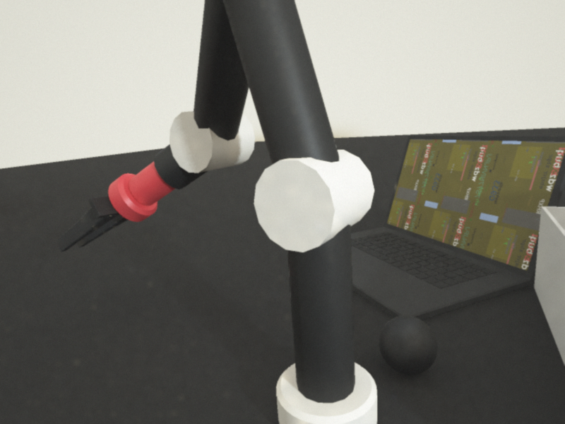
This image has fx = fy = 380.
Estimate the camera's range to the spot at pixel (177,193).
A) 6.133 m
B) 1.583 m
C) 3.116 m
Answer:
B)
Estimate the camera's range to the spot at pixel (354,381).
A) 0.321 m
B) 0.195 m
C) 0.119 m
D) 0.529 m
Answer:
A)
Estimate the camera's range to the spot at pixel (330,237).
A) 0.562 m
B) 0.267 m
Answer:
B)
